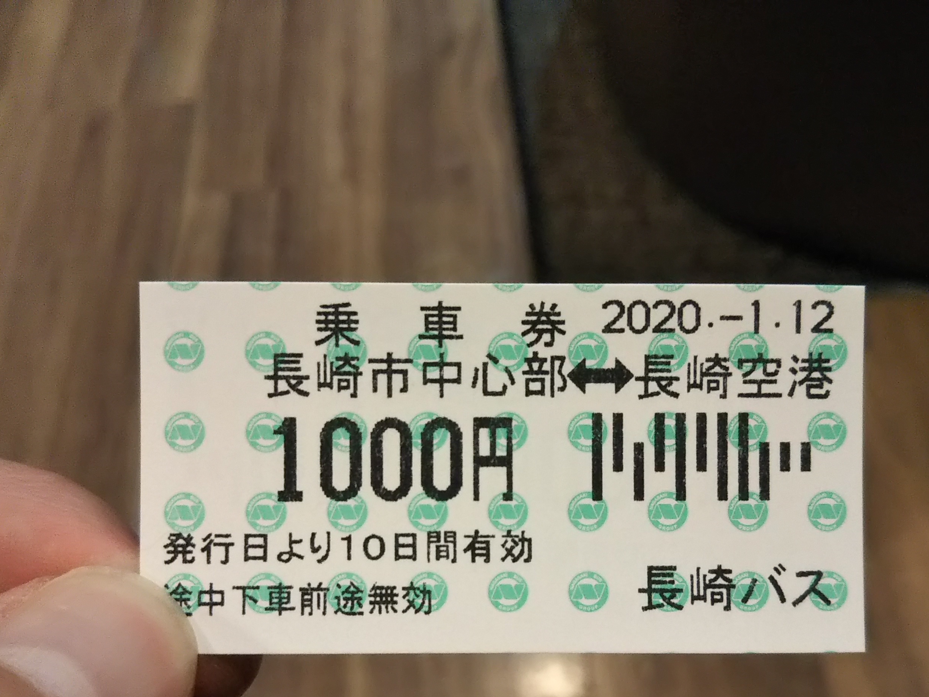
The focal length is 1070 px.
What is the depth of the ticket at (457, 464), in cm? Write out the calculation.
Edge pixels: (143, 464), (863, 464)
Real size ≈ 5.7 cm
Size in the image = 863 - 143 = 720 px
Depth = focal length · real size / size in the image = 1070 · 5.7 / 720 = 8.5 cm
